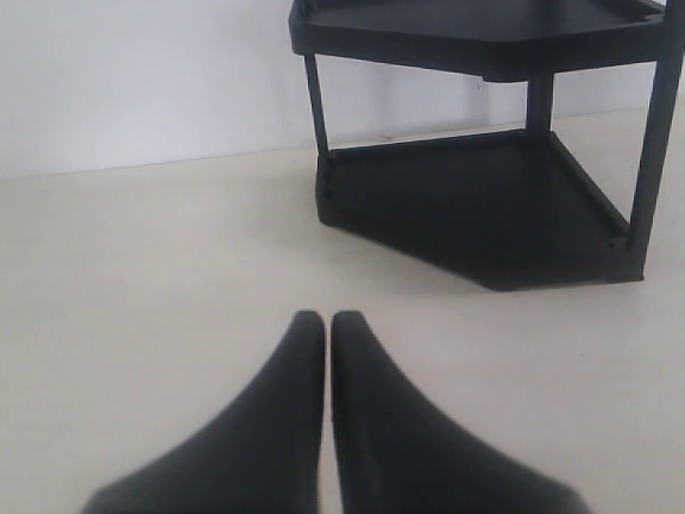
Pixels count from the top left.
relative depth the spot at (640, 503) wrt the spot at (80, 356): -14 cm
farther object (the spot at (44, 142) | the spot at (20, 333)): The spot at (44, 142)
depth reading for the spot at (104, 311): 48 cm
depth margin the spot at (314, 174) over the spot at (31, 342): 16 cm
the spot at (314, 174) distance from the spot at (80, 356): 29 cm
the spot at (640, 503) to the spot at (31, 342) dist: 42 cm
